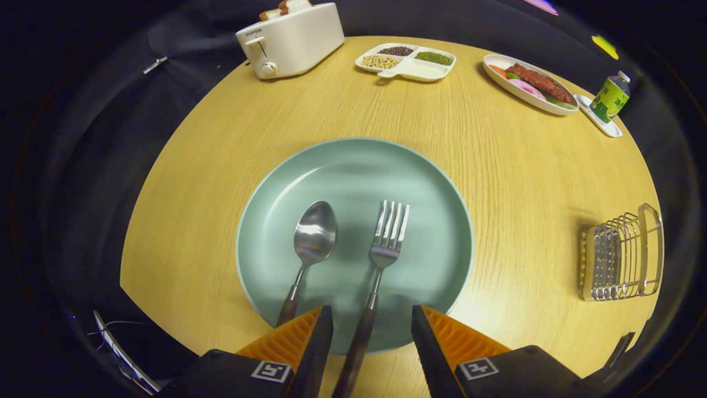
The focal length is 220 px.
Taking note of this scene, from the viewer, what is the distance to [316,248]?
195mm

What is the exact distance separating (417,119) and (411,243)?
18.1cm

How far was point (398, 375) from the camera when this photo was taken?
138mm

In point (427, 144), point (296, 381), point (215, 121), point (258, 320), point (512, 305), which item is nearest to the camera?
point (296, 381)

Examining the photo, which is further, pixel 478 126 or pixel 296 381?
pixel 478 126

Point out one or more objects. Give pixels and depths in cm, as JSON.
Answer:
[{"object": "green plate", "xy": [436, 194], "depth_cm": 19.2}, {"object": "fork", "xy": [375, 290], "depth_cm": 16.4}]

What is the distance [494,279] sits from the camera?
165 mm

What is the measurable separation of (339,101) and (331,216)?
20.3cm

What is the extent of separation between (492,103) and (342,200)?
288mm

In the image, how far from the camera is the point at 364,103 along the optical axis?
0.946 feet

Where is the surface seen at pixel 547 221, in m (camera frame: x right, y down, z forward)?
(0.213, 0.021, 0.179)

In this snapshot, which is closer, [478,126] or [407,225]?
[407,225]

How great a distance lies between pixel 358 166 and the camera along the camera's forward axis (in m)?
0.225

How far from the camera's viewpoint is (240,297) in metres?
0.193

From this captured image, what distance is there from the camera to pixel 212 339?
6.88 inches

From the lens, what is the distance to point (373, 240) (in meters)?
0.194

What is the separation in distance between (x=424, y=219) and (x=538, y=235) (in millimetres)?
132

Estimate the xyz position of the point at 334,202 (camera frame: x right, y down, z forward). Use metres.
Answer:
(-0.018, 0.004, 0.217)
